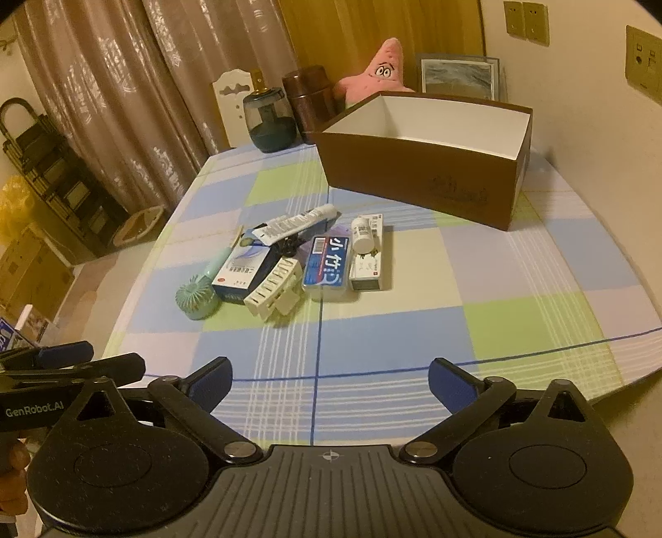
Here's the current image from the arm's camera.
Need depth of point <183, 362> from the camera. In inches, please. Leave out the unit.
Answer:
14.9
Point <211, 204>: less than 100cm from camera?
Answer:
yep
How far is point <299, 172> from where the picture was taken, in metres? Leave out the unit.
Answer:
0.640
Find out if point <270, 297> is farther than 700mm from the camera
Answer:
nope
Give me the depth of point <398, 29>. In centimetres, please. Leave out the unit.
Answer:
55.5
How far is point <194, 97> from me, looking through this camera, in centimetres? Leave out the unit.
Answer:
137.5
